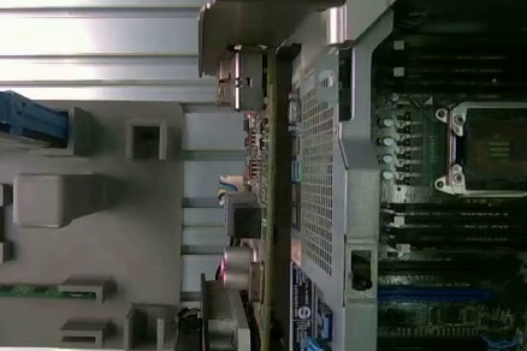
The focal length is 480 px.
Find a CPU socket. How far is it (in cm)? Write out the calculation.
Position in the image: (499, 142)
Edges: (496, 102), (496, 196)
Size in the image = 196 - 102 = 94 px
Real size: about 7.5 cm
Depth = focal length * real size / size in the image = 480 * 7.5 / 94 = 38.3 cm
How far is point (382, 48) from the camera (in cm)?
37.0
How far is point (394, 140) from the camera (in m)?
0.375
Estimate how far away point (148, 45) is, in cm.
39.5
